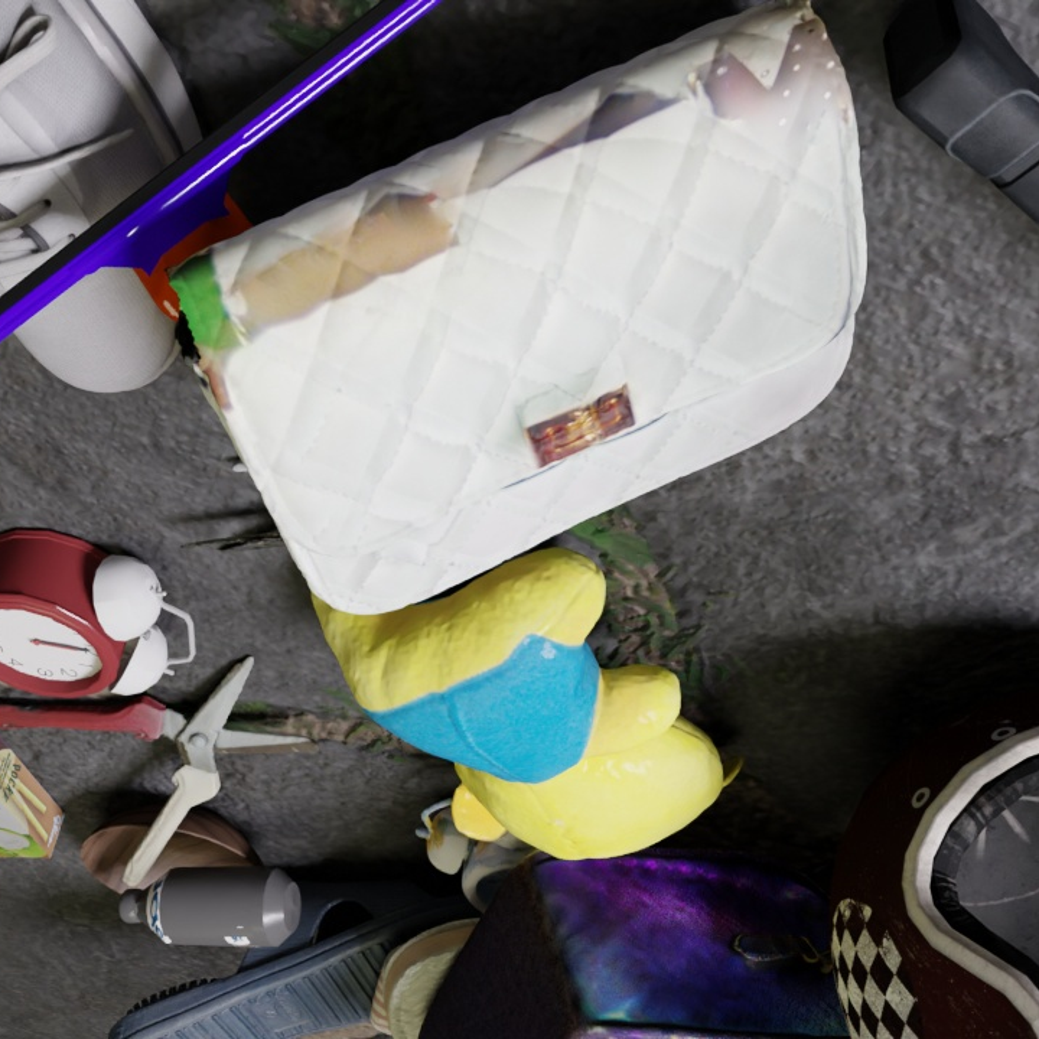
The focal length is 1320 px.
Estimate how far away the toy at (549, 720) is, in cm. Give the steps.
Edges: (313, 596), (735, 775)
Physical size ≈ 21.3 cm
Size in pixels = sqrt((735 - 313)^2 + (775 - 596)^2) = 458 px
Depth = focal length * physical size / size in pixels = 1320 * 21.3 / 458 = 61.4 cm
